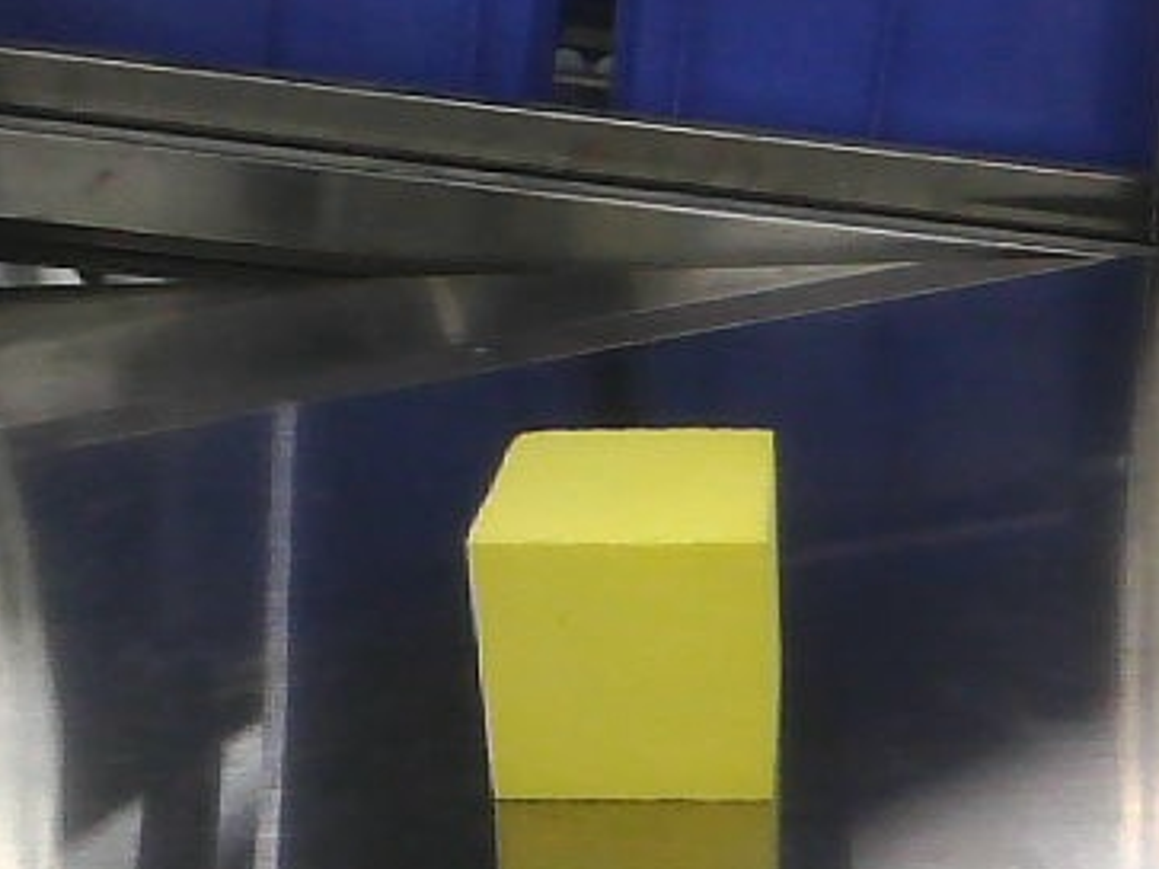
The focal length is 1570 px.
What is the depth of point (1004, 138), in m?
0.795
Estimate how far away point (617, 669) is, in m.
0.317
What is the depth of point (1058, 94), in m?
0.783
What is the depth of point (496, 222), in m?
0.721
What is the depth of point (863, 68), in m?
0.779
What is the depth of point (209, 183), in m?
0.704
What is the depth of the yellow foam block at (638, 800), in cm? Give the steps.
Actual size ≈ 5.9 cm
Opposite edges: (496, 800), (780, 800)
Size in pixels = 780 − 496 = 284 px
Depth = focal length × actual size ÷ size in pixels = 1570 × 5.9 ÷ 284 = 32.6 cm
